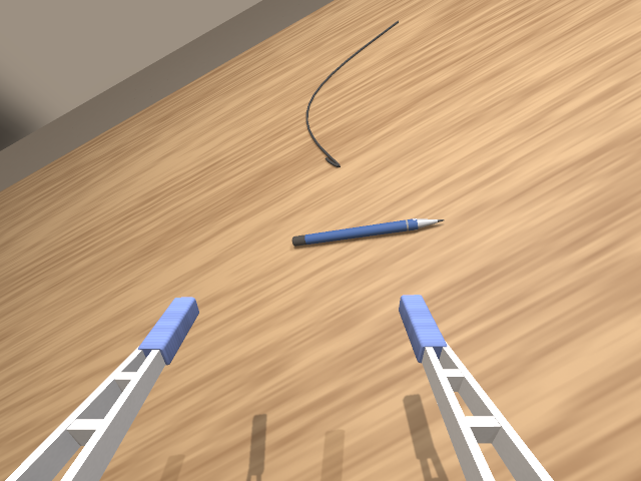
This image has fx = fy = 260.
what correction lines the end effector up with pixel (235, 367)? horizontal and vertical
No need to be exact.
6 centimeters left, 11 centimeters down
To grab the pen, do I steer left or right?
Right
Up or down, in the image from the gripper's camera, to point the fingers at pixel (273, 102)?
Up
If I'm looking through this camera, how far away is the pen? No need to be exact.
About 22 centimeters
need to line the fingers up with pixel (273, 102), which way, left or right?
Left
What forward advance puts the fingertips level with pixel (273, 102)? No need to be exact.
About 37 centimeters
30 centimeters forward along the gripper axis — would that still leave it short of pixel (317, 175)?
No
